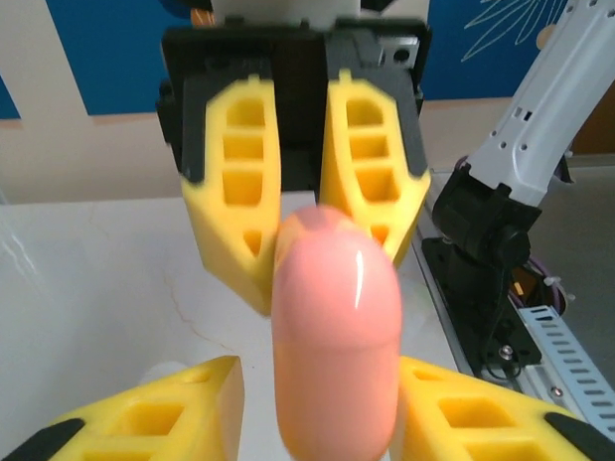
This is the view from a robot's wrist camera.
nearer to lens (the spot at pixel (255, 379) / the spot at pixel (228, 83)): The spot at pixel (228, 83).
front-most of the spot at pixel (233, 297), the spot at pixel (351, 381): The spot at pixel (351, 381).
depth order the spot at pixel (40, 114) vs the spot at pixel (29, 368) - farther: The spot at pixel (40, 114).
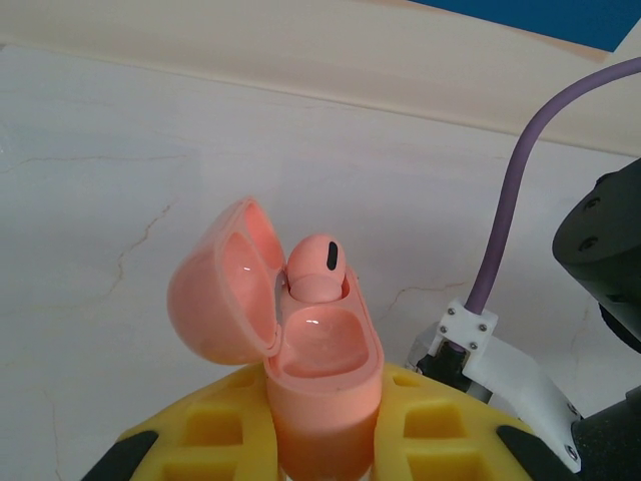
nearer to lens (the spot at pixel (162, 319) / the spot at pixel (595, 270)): The spot at pixel (595, 270).
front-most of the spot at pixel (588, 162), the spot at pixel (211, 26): The spot at pixel (211, 26).
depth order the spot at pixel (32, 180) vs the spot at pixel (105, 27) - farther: The spot at pixel (105, 27).
